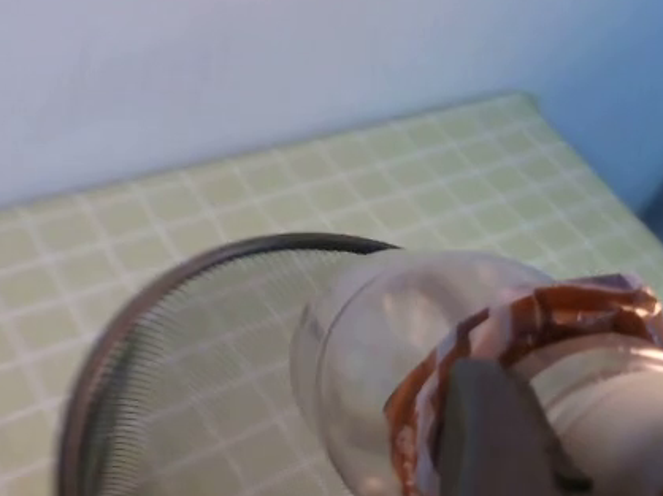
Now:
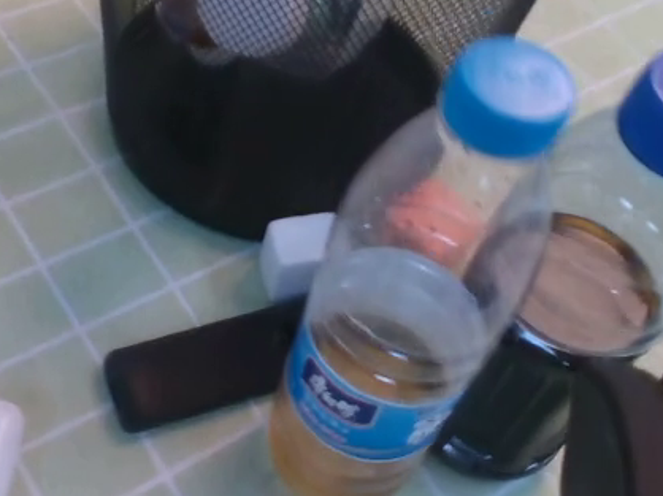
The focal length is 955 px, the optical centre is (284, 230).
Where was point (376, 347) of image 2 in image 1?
out of view
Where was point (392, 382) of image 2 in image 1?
out of view
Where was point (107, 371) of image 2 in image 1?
out of view
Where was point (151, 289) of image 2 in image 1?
out of view
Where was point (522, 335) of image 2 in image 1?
out of view
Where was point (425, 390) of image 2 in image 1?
out of view
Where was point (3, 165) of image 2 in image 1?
out of view
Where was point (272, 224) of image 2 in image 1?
out of view
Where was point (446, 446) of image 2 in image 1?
out of view
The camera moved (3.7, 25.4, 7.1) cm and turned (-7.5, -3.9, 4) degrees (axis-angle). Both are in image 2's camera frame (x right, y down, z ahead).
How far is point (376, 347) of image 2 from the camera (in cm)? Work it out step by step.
Same point in image 1: out of view, so can't triangulate
Estimated depth ≈ 29.3 cm
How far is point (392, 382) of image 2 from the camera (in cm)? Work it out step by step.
Same point in image 1: out of view, so can't triangulate
Estimated depth ≈ 30.2 cm
